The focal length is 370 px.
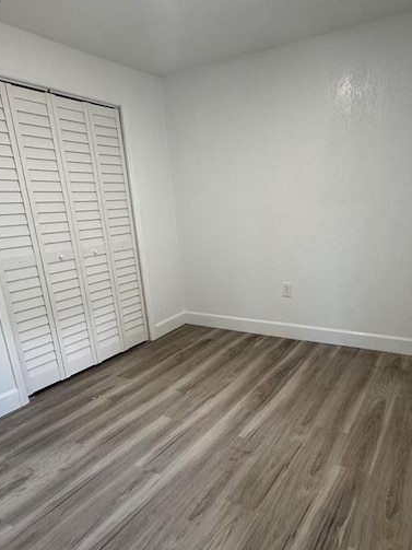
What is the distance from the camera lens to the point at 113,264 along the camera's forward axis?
10.9 ft

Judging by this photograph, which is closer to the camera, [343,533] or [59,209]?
[343,533]

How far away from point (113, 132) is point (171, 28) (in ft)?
3.11

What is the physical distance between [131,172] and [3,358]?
1.82 m

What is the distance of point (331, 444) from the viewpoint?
1.83 meters

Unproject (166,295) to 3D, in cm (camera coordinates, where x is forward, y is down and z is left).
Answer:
(384, 24, 38)

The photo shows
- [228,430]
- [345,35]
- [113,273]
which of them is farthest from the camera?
[113,273]

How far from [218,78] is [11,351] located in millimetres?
2698

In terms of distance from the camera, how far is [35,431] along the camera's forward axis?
2315 mm

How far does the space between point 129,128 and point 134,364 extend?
2.01 metres

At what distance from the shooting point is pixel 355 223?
2.84 metres

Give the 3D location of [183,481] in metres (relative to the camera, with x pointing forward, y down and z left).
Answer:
(1.71, 1.01, 0.11)

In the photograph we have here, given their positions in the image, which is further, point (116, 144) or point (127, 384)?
point (116, 144)

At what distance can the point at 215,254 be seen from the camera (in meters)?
3.69

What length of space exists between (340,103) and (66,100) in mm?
2006

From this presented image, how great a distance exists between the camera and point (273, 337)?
3.43 meters

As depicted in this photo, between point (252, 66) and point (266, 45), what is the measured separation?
0.66 ft

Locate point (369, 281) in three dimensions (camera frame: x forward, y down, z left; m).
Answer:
(2.85, 0.07, -1.33)

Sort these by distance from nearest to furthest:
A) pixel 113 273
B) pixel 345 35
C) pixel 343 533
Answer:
1. pixel 343 533
2. pixel 345 35
3. pixel 113 273

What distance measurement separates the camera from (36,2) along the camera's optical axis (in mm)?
2356

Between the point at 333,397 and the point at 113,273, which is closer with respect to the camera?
the point at 333,397

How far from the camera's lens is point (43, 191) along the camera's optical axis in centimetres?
283

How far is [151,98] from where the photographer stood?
3612 mm
